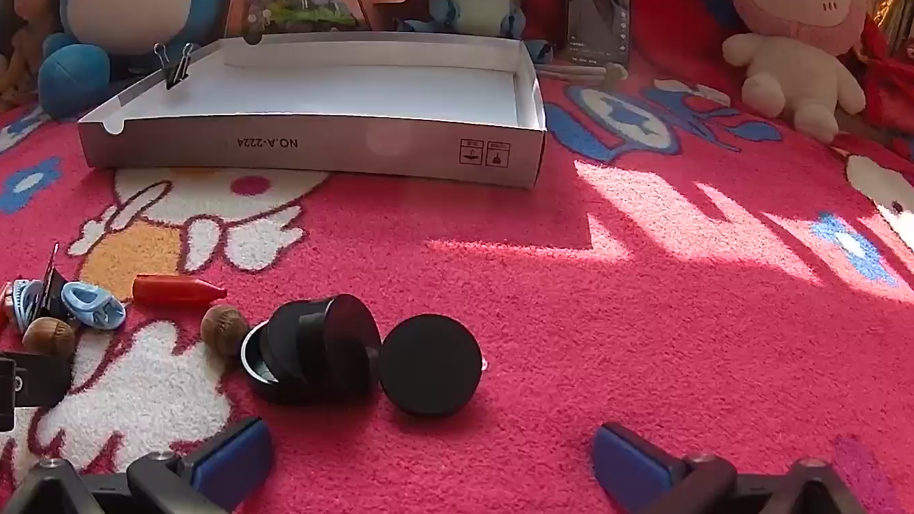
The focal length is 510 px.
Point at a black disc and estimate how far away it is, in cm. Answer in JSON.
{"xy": [432, 364], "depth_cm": 15.8}
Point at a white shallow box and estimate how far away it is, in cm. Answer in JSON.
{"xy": [394, 103], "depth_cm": 35.9}
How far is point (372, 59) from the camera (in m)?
0.432
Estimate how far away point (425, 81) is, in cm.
40.0
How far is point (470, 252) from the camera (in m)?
0.226
